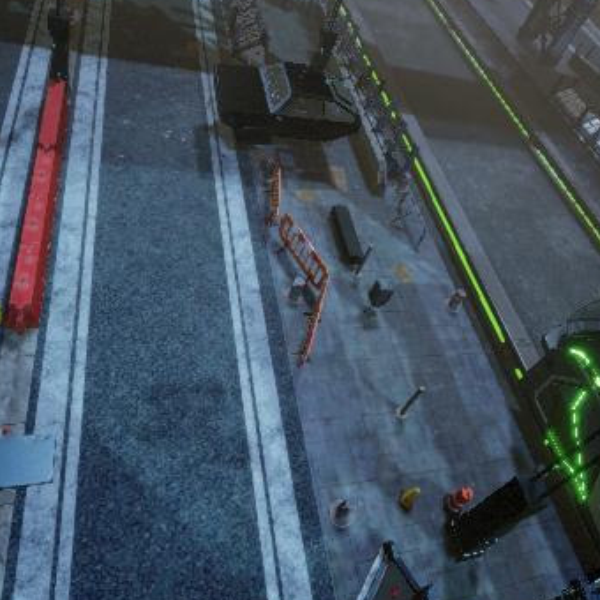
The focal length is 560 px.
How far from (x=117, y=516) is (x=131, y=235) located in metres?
5.87

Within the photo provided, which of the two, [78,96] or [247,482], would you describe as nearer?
[247,482]

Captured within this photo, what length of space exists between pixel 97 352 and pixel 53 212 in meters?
3.55

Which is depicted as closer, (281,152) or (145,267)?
(145,267)

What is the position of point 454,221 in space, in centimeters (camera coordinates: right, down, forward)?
(491, -254, 1730)

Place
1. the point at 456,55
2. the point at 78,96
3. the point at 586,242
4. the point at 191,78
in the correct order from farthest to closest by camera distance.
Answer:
1. the point at 456,55
2. the point at 586,242
3. the point at 191,78
4. the point at 78,96

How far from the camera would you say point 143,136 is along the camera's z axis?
15.1 meters

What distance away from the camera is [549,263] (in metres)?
18.6

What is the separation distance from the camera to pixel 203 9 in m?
20.1

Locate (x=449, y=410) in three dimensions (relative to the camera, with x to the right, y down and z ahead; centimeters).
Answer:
(331, 230, 1271)

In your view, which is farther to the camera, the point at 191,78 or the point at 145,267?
the point at 191,78

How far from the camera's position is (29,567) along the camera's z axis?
9.26m

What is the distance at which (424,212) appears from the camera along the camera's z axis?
59.4ft

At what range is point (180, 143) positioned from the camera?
50.5 ft

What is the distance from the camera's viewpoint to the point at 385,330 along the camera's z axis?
1352cm

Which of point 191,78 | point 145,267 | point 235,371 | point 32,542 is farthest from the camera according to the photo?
point 191,78

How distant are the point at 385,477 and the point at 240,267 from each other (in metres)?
5.49

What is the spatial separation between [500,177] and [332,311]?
37.6 feet

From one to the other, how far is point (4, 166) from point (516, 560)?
44.4 feet

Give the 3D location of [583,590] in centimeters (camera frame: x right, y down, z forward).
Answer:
(348, 344, 732)

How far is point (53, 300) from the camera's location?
11.7 metres

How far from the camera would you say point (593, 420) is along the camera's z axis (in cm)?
1149

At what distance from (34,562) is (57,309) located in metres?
4.34
